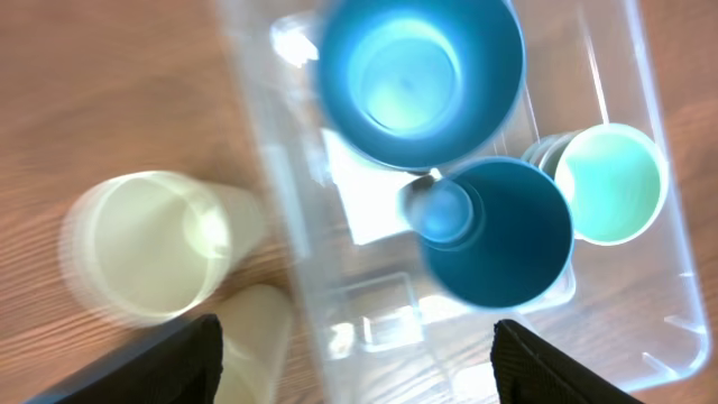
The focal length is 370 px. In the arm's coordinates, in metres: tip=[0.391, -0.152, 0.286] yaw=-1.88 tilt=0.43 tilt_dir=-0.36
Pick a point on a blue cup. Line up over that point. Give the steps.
Blue cup: at (422, 63)
Where the gripper would land: (353, 227)
Offset right in the picture ≈ 0.065 m
Offset up in the picture ≈ 0.160 m
Picture right, in the arm's axes = (cos(yaw), sin(yaw)) = (cos(-1.88), sin(-1.88)) = (-0.304, -0.953)
Picture up, in the arm's axes = (-sin(yaw), cos(yaw)) = (0.953, -0.304)
Move = offset right * picture right + offset up * picture up = 0.065 * (-0.304, -0.953) + 0.160 * (0.953, -0.304) = (0.133, -0.111) m
New position = tip + move = (0.391, -0.152) + (0.133, -0.111) = (0.524, -0.263) m
Length of the move = sqrt(0.133^2 + (-0.111)^2) = 0.173 m
Lined up to begin with (within 0.02 m)? 0.173 >= 0.02, so no
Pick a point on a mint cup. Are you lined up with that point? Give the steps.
Mint cup: at (611, 170)
Where the gripper would land: (353, 227)
Offset right in the picture ≈ 0.196 m
Offset up in the picture ≈ 0.055 m
Picture right, in the arm's axes = (cos(yaw), sin(yaw)) = (cos(-1.88), sin(-1.88)) = (-0.304, -0.953)
Picture up, in the arm's axes = (-sin(yaw), cos(yaw)) = (0.953, -0.304)
Move = offset right * picture right + offset up * picture up = 0.196 * (-0.304, -0.953) + 0.055 * (0.953, -0.304) = (-0.007, -0.204) m
New position = tip + move = (0.391, -0.152) + (-0.007, -0.204) = (0.384, -0.356) m
Length of the move = sqrt((-0.007)^2 + (-0.204)^2) = 0.204 m
Lined up (within 0.02 m)? 0.204 >= 0.02, so no
